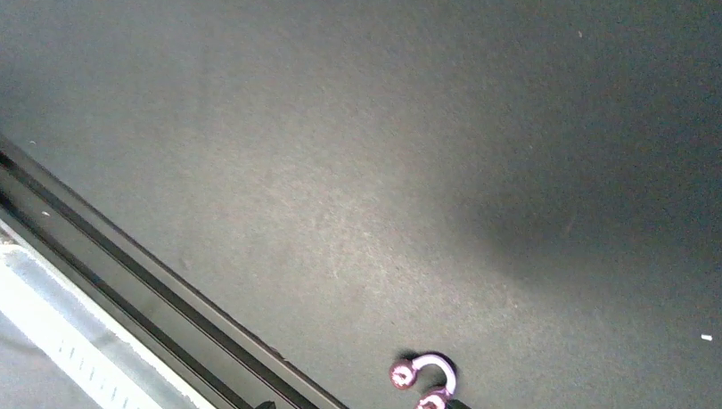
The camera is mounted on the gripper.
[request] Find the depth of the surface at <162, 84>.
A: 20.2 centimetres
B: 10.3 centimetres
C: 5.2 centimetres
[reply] A
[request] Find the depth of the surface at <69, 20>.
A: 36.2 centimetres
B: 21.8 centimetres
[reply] B
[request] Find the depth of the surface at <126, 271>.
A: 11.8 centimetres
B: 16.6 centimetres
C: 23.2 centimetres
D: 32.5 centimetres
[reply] C
